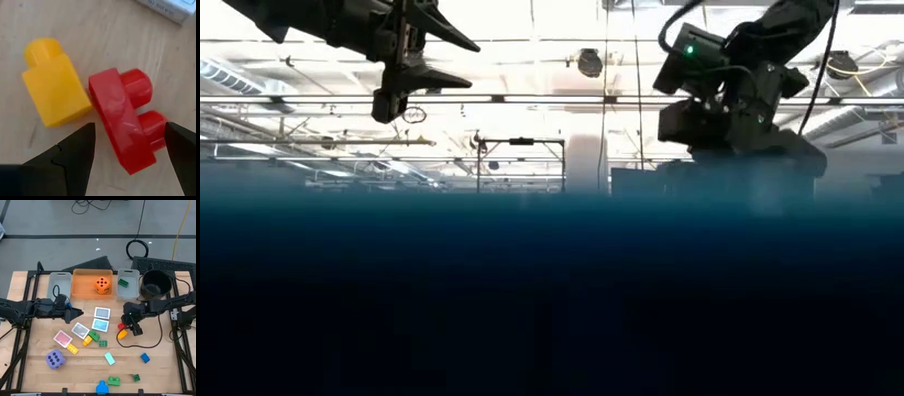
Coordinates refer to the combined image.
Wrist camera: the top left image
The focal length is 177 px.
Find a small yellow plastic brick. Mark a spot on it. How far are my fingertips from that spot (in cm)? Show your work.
Where the fingertips would meet: at (129, 129), depth ≈ 10.9 cm
Small yellow plastic brick: at (54, 86), depth ≈ 10.7 cm
Ahead = object depth - fingertip depth = 10.7 - 10.9 = -0.2 cm
Right of the fingertips ≈ -4.6 cm
Down from the fingertips ≈ -2.6 cm
Total distance = √(ahead² + right² + down²) = √((-0.2)² + (-4.6)² + (-2.6)²) = 5.3 cm
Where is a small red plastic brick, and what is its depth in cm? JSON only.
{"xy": [125, 119], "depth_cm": 10.5}
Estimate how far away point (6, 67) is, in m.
0.140
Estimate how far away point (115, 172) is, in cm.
13.3
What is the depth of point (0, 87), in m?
0.138
